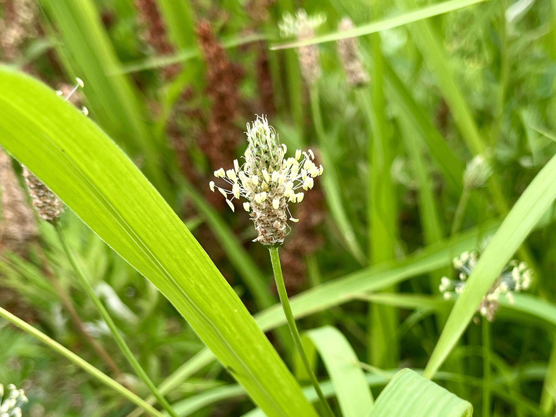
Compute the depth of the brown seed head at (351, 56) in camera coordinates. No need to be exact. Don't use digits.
Twenty-seven centimetres
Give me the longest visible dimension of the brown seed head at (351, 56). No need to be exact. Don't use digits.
Three centimetres
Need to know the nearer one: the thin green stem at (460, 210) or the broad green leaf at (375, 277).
The thin green stem
